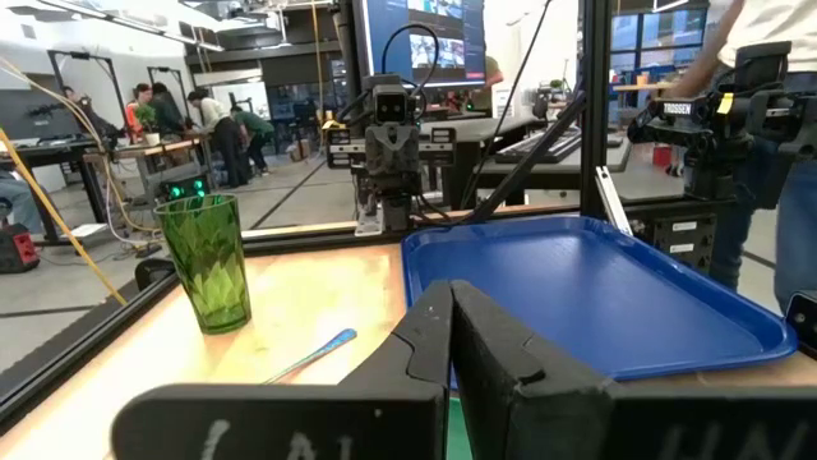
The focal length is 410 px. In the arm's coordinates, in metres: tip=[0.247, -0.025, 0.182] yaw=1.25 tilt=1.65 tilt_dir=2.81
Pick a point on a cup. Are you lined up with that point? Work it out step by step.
Cup: pixel (199, 222)
Spot straight below the gripper: below the image
Error right in the image ≈ -0.255 m
Error up in the image ≈ 0.347 m
Image right, in the arm's axes = (cos(yaw), sin(yaw)) = (cos(1.25), sin(1.25)) = (0.315, 0.949)
Image up, in the arm's axes = (-sin(yaw), cos(yaw)) = (-0.949, 0.315)
Move = error right × image right + error up × image up = -0.255 × (0.315, 0.949) + 0.347 × (-0.949, 0.315) = (-0.410, -0.133) m
New position = tip + move = (0.247, -0.025) + (-0.410, -0.133) = (-0.163, -0.158) m
Distance to move = √((-0.410)² + (-0.133)²) = 0.431 m
Lined up (within 0.02 m)? 0.431 ≥ 0.02, so no
